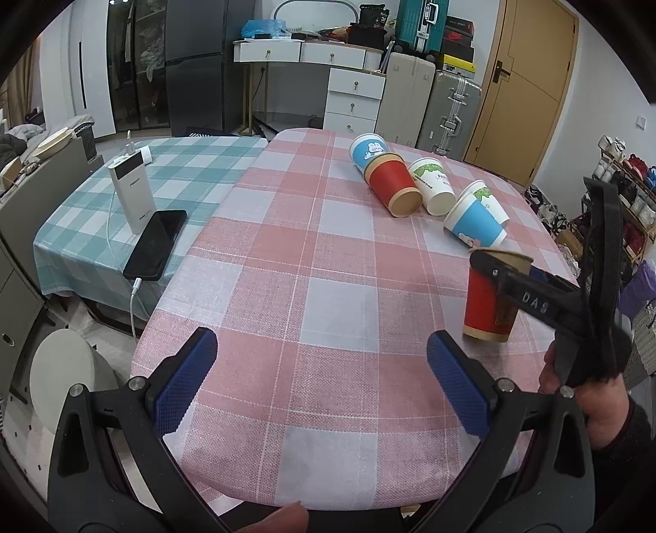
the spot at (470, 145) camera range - 213.4 centimetres
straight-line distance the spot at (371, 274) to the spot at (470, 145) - 268.0 centimetres
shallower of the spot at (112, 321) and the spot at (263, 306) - The spot at (263, 306)
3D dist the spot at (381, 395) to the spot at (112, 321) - 92.3 centimetres
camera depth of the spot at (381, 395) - 19.1 centimetres
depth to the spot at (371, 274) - 28.6 centimetres
